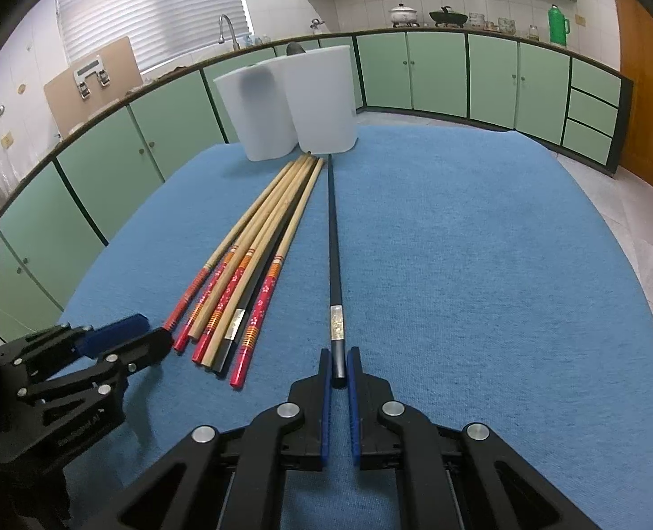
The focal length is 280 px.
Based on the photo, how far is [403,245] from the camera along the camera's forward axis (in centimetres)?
16.7

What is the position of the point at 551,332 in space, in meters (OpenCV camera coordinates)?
(0.116, 0.033, 0.103)

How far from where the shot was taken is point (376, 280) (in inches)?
5.98

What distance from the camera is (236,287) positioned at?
0.163 meters

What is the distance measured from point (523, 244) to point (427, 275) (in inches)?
3.04

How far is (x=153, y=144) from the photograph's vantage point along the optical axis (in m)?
1.094

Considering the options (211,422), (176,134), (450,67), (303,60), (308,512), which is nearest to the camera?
(308,512)

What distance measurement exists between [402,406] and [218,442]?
54mm

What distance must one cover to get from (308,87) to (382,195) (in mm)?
139

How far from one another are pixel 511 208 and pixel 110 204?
1.511m

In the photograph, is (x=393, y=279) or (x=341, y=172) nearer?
(x=393, y=279)

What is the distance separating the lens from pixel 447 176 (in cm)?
21.9

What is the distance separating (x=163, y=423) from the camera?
4.35 inches

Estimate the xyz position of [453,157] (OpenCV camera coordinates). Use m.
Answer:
(0.129, -0.114, 0.246)

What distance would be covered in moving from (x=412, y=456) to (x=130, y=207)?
1.525 meters

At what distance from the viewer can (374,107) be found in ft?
7.013

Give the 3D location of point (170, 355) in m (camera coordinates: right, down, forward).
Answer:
(-0.096, 0.053, 0.142)

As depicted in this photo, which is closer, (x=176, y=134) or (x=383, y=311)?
(x=383, y=311)

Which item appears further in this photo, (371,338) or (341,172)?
(341,172)

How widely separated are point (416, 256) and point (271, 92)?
0.757ft

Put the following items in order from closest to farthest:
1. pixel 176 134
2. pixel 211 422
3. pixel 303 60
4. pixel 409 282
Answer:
pixel 211 422
pixel 409 282
pixel 303 60
pixel 176 134

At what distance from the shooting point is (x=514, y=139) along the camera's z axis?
278 millimetres

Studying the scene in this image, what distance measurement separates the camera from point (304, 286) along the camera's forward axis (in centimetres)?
15.9
